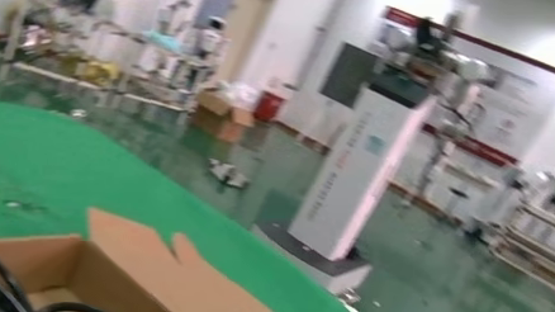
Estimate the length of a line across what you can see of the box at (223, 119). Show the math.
True span ≈ 60.4 cm
Edges: (198, 106), (245, 131)
Span in pixels = √((245 − 198)² + (131 − 106)²) = 53 px
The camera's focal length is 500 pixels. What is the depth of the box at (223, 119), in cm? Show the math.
Depth = focal length × true span ÷ span in pixels = 500 × 60.4 ÷ 53 = 569.8 cm
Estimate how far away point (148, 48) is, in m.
5.409
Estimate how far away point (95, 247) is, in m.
0.450
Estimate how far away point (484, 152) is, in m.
5.950
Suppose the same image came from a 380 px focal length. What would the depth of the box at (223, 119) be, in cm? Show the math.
Depth = focal length × true span ÷ span in pixels = 380 × 60.4 ÷ 53 = 433.1 cm
